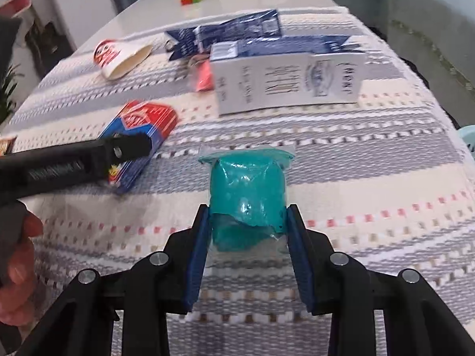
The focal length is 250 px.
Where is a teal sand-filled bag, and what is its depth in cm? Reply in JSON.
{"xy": [247, 190], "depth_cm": 11.9}
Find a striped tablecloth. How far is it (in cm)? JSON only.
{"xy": [370, 182], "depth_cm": 16.0}
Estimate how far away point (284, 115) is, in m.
0.214
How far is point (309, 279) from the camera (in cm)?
7.2
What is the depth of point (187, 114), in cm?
23.3
